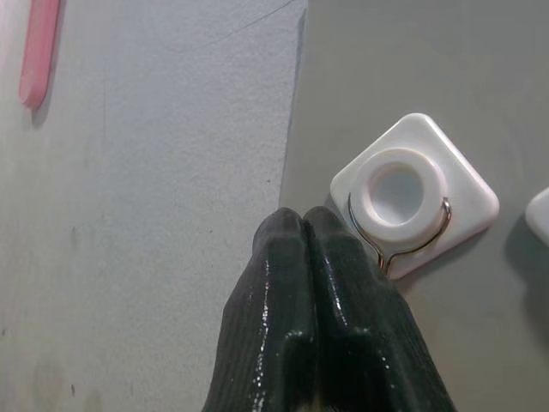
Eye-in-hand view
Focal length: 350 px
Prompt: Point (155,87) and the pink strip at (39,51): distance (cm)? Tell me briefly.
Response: That's roughly 33.4 centimeters.

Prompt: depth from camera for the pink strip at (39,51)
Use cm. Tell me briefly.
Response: About 45.9 centimeters.

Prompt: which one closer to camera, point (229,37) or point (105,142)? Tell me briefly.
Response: Looks like point (229,37).

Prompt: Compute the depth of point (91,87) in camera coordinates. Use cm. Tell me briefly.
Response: I'd estimate 34.3 centimeters.

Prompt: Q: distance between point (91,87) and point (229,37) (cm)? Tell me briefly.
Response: 22.3 centimeters or so.

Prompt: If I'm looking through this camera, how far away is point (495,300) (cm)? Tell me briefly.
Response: 9.0 centimeters or so.

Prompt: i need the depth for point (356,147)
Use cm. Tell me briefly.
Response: The camera is 11.9 centimeters from point (356,147).

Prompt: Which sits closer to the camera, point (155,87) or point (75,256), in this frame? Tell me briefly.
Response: Point (155,87) is nearer.

